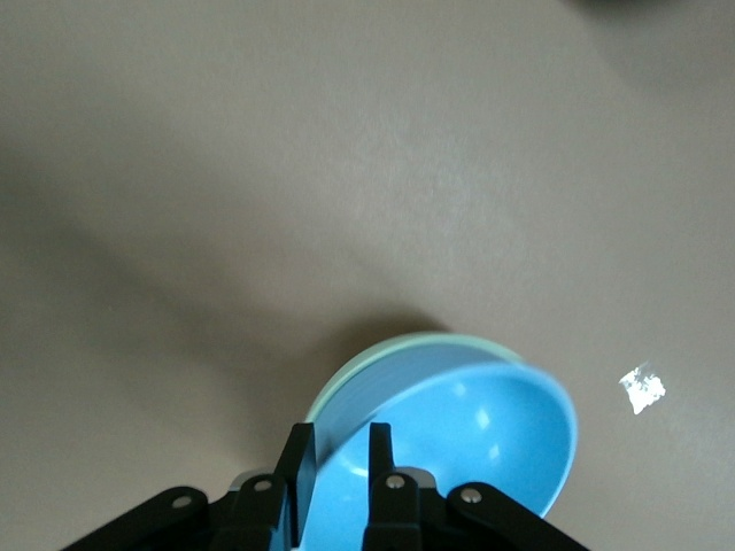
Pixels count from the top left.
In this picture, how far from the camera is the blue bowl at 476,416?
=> 24.6 cm.
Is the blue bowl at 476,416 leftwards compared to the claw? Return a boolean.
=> False
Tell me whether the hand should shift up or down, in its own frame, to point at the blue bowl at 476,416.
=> Down.
